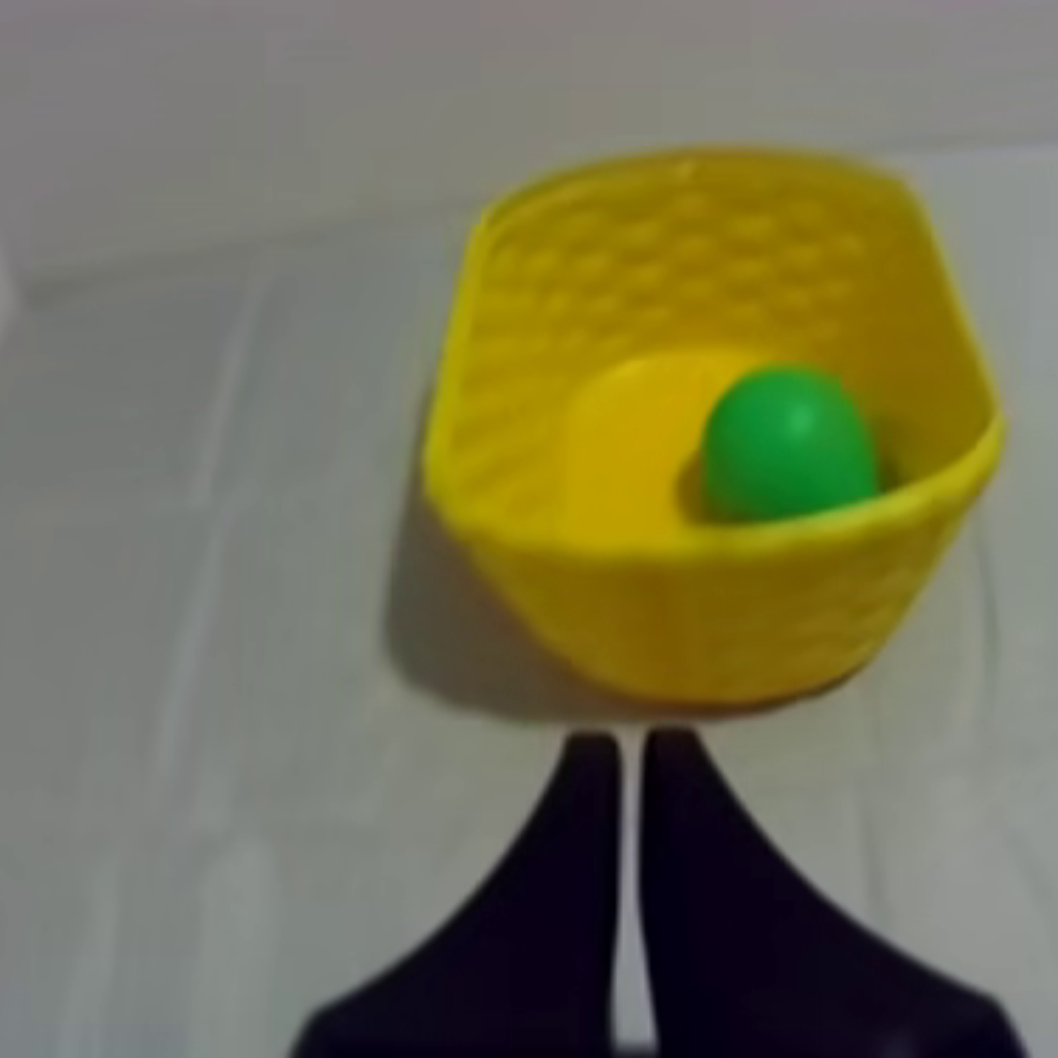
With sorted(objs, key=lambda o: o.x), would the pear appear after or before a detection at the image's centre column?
after

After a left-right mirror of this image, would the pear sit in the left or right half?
left

